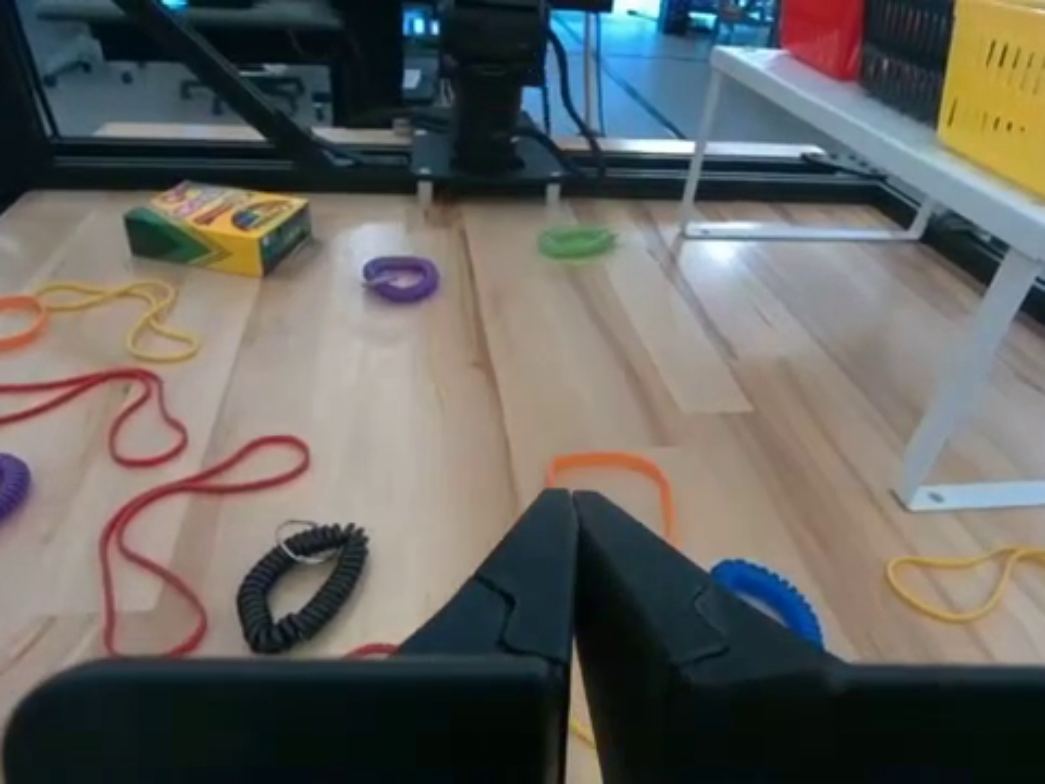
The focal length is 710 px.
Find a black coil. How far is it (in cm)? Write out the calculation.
Pixel: (271, 634)
Opposite edges: (245, 639), (356, 528)
Apparent size = sqrt((356 - 245)^2 + (639 - 528)^2) = 157 px
True size ≈ 5.6 cm
Distance from the camera = focal length * true size / apparent size = 710 * 5.6 / 157 = 25.3 cm
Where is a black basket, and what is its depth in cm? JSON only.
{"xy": [895, 53], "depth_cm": 36.3}
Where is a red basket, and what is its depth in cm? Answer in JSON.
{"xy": [821, 44], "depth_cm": 42.4}
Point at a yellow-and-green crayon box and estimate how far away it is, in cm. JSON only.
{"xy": [227, 229], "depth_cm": 44.8}
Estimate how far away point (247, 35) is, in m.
0.89
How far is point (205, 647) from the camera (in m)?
0.24
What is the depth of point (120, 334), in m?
0.39
